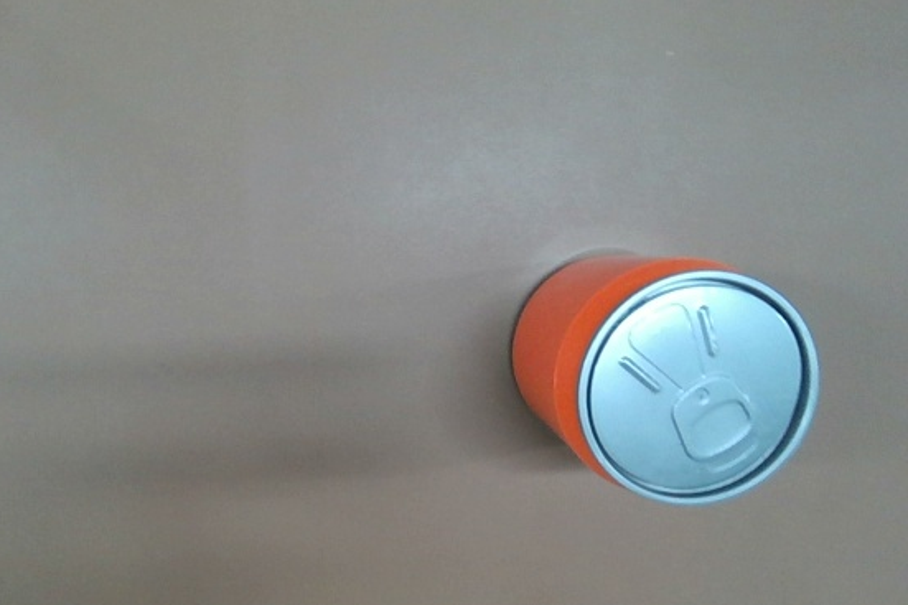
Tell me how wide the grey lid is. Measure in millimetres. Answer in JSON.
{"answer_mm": 162}
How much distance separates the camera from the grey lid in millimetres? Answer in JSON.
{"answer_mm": 432}
